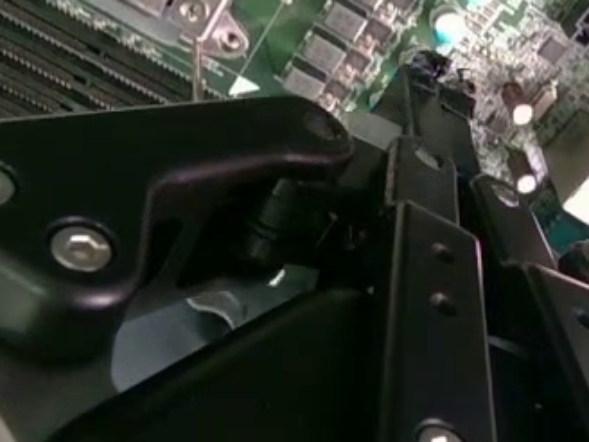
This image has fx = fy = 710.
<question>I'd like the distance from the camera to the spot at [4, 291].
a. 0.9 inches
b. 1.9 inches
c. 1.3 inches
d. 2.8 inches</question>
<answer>d. 2.8 inches</answer>
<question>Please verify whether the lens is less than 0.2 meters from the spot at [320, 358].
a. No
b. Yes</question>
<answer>b. Yes</answer>
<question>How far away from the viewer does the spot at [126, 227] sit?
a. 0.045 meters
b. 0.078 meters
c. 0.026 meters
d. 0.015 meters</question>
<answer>b. 0.078 meters</answer>
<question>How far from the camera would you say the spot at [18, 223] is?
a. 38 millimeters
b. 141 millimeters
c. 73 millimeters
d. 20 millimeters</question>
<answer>c. 73 millimeters</answer>
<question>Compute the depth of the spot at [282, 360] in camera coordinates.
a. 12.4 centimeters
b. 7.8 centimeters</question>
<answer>b. 7.8 centimeters</answer>
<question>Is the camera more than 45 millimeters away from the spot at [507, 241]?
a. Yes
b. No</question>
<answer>a. Yes</answer>
